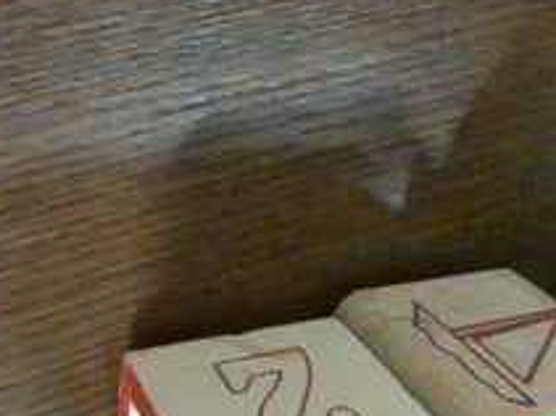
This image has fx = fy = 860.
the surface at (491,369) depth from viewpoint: 110 millimeters.
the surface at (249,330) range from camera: 119 millimeters.
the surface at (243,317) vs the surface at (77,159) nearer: The surface at (77,159).
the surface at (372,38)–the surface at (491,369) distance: 43 millimeters.
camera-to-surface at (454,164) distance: 123 millimeters.
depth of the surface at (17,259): 97 millimeters.
